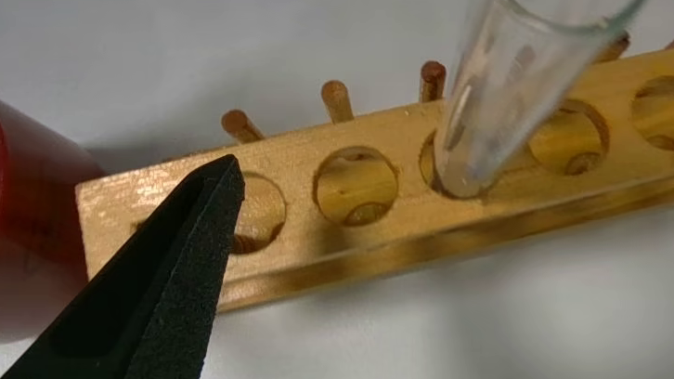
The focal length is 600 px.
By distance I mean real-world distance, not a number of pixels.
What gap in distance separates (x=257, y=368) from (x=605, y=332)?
0.14m

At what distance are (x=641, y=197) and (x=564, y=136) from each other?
0.09 meters

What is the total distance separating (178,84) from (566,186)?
178 mm

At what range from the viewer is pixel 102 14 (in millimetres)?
281

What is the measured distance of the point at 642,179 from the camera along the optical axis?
15.0 cm

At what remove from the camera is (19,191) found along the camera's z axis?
17.4 centimetres

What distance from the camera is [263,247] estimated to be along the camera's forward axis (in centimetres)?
16.0

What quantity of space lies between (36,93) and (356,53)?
5.39 inches

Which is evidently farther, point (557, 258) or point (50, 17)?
point (50, 17)

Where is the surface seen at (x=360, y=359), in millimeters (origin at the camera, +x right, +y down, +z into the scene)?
(10, 66, 233)

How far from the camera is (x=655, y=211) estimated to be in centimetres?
22.9

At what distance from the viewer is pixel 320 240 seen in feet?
0.51

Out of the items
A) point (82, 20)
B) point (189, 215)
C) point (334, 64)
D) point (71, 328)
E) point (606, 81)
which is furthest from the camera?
point (82, 20)

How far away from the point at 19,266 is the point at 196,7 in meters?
0.14

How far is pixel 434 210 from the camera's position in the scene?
15.4cm

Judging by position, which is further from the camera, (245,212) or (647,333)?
(647,333)

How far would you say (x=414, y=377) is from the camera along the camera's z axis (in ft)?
0.75

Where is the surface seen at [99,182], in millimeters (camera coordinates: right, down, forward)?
(-60, -2, 166)

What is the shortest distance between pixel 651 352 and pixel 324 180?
0.498ft

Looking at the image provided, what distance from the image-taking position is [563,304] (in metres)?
0.23

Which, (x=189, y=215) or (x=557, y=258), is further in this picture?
(x=557, y=258)

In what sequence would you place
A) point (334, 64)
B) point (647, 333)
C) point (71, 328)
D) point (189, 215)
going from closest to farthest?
point (71, 328)
point (189, 215)
point (647, 333)
point (334, 64)

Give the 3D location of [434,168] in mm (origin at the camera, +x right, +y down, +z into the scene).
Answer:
(26, -5, 153)
